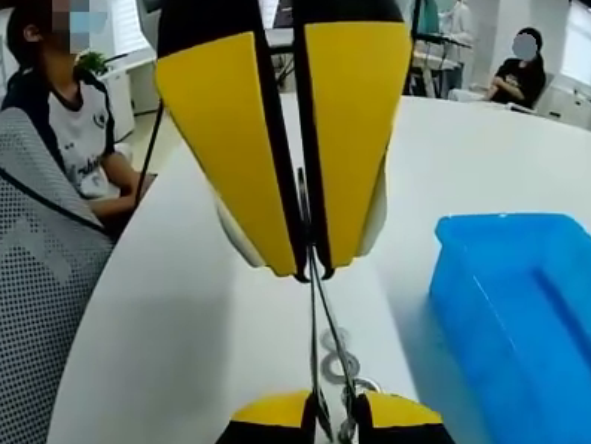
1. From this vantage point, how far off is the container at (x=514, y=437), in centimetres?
about 8.2 cm
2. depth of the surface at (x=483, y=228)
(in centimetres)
about 16.1 cm
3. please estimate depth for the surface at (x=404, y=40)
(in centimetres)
about 5.0 cm
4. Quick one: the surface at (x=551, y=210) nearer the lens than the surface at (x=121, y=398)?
nope
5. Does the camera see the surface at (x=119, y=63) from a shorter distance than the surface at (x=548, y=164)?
nope
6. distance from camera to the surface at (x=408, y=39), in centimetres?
about 5.0 cm
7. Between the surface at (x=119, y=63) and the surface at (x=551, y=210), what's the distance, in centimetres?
about 481.9 cm
